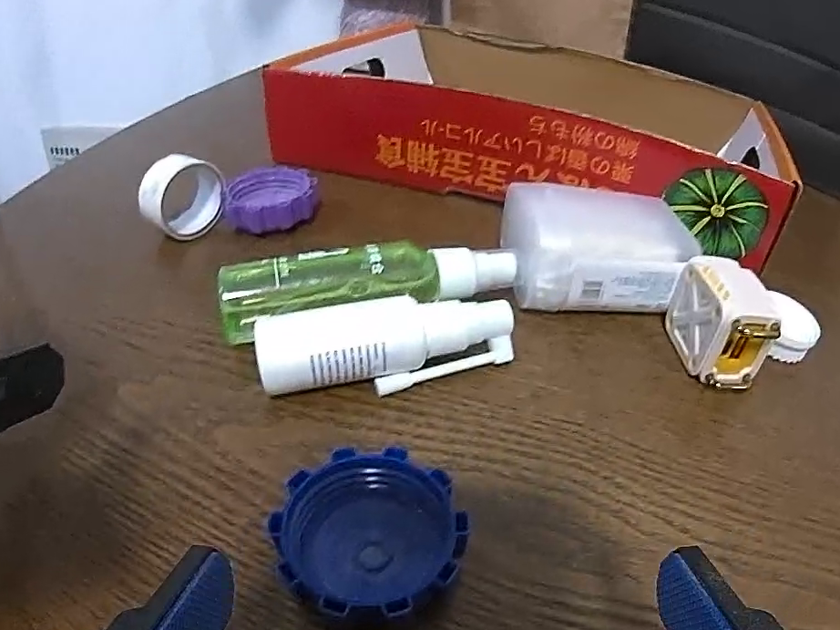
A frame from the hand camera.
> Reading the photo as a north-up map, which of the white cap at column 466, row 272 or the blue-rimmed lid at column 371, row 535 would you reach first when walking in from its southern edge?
The blue-rimmed lid.
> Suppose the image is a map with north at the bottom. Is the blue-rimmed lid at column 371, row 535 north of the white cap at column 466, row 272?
Yes.
